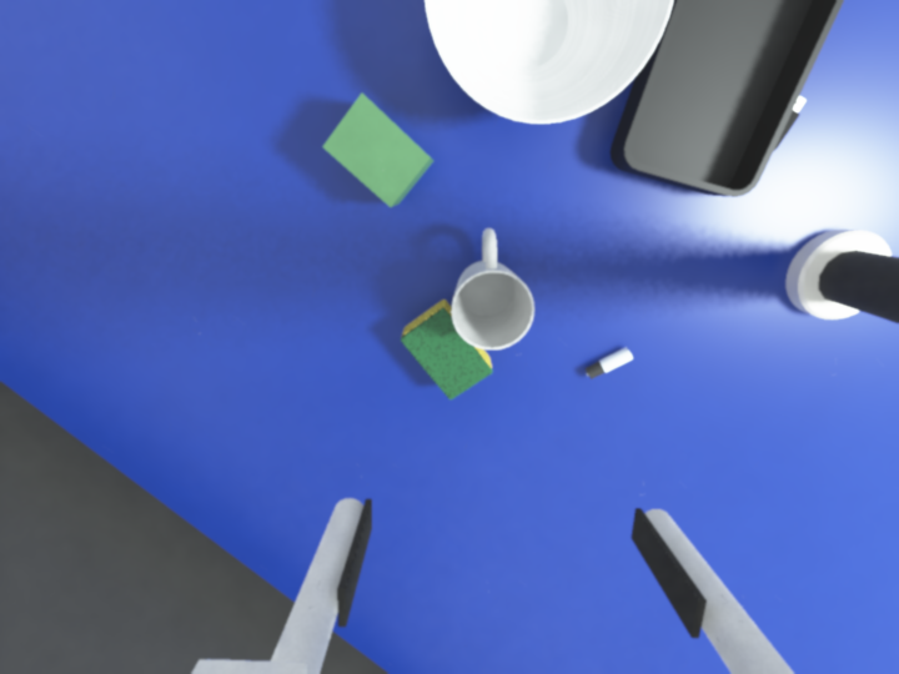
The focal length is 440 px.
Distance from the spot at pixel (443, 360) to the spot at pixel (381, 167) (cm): 19.3cm
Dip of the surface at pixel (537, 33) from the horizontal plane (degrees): 0°
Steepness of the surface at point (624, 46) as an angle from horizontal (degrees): 61°
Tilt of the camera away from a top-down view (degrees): 20°
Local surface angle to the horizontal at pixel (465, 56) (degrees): 53°
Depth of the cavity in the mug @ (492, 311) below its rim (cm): 8.1cm
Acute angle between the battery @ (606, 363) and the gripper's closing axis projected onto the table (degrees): 33°
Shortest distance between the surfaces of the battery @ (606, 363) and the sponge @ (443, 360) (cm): 10.6cm
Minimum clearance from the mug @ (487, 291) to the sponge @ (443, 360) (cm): 0.8cm
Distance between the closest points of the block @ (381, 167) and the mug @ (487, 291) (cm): 7.6cm
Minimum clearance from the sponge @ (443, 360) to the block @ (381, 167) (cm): 10.7cm
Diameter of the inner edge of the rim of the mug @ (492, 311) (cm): 7.0cm
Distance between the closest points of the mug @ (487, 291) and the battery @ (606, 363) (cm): 11.1cm
